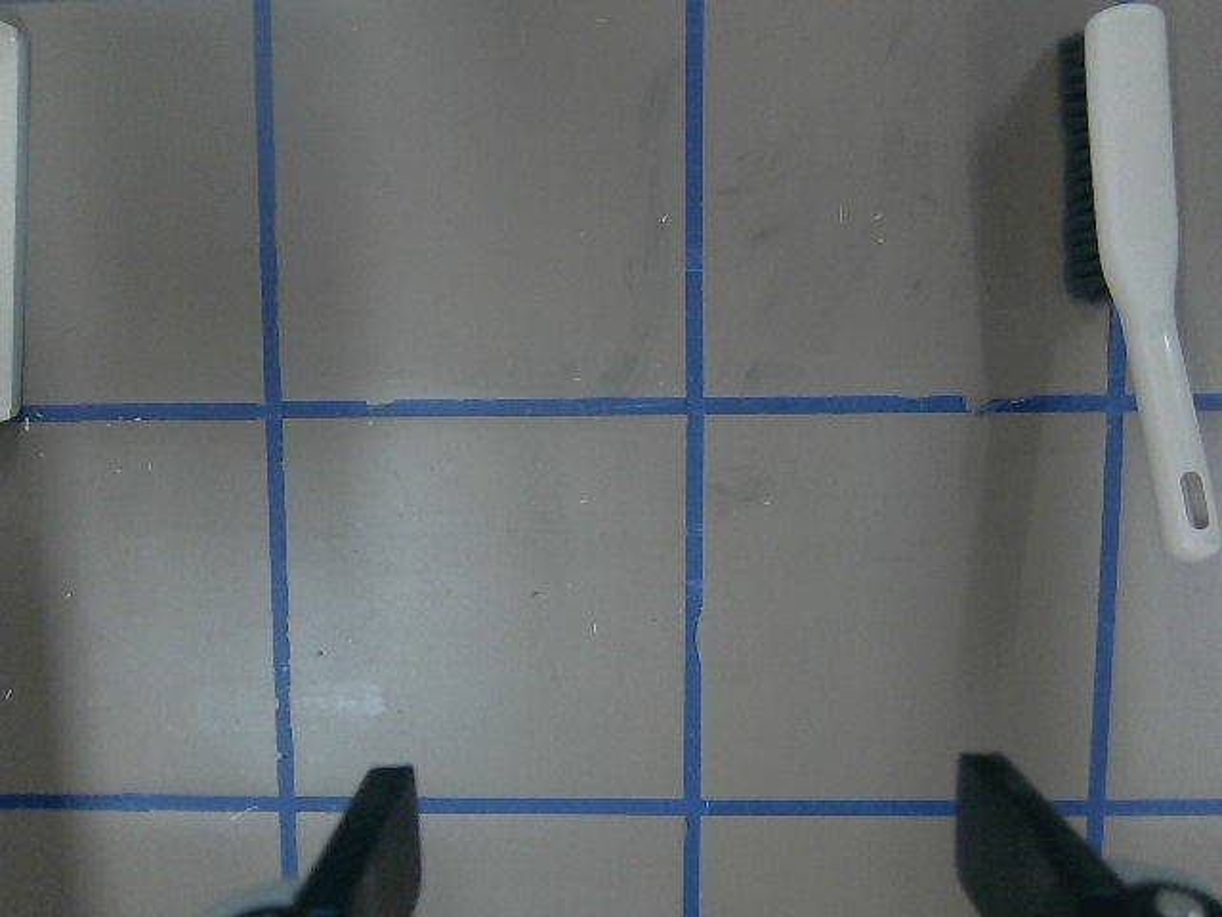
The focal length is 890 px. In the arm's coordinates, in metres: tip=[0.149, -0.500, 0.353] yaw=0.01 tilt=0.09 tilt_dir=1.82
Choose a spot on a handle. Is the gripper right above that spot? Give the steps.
Handle: pixel (1186, 501)
Going straight down, the gripper lands at: (654, 549)
Gap right in the image ~ 0.252 m
Gap up in the image ~ 0.028 m
Image right, in the arm's axes = (cos(yaw), sin(yaw)) = (cos(0.01), sin(0.01)) = (1.000, 0.010)
Image up, in the arm's axes = (-sin(yaw), cos(yaw)) = (-0.010, 1.000)
Move = gap right * image right + gap up * image up = 0.252 * (1.000, 0.010) + 0.028 * (-0.010, 1.000) = (0.252, 0.031) m
Goal = tip + move = (0.149, -0.500) + (0.252, 0.031) = (0.401, -0.469) m
Length of the move = sqrt(0.252**2 + 0.031**2) = 0.254 m
Lined up (within 0.02 m)? 0.254 >= 0.02, so no
